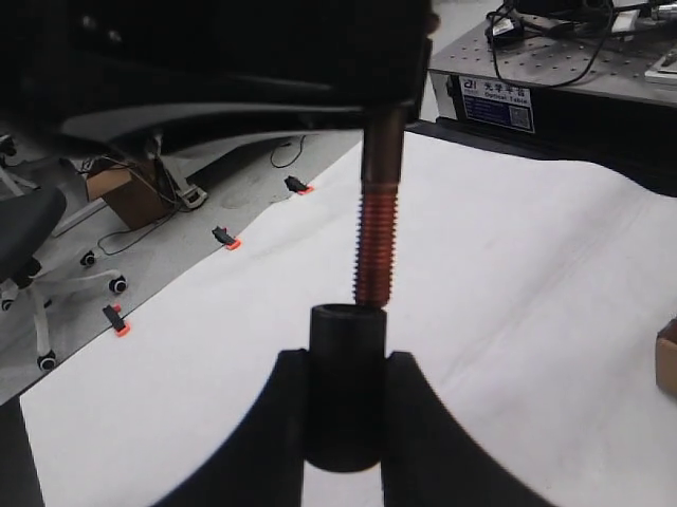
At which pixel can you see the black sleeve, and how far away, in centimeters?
(346, 329), 10.7 centimeters

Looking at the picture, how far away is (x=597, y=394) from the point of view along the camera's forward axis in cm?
38.0

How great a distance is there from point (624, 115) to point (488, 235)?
20.9cm

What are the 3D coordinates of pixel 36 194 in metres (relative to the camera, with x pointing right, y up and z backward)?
(-1.194, 0.143, -2.040)

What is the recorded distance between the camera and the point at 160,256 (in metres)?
2.272

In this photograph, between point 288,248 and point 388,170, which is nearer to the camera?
point 388,170

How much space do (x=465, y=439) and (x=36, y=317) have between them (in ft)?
7.347

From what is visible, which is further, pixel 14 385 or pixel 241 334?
pixel 14 385

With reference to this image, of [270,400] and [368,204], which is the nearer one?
[270,400]

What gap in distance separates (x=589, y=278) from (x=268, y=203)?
193.0 centimetres

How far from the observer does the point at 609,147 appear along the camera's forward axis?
2.020 ft

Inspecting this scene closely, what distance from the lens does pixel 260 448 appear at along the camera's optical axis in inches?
3.10

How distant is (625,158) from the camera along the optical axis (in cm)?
59.0

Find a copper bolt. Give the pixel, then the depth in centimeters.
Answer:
(378,243), 11.4 centimeters

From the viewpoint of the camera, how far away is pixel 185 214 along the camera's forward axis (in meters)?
2.483

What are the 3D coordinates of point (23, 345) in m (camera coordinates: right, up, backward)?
(-1.260, -0.452, -2.067)

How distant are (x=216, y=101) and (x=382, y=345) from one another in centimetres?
6.0

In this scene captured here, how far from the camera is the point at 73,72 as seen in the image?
92mm

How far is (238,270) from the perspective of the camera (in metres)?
0.652
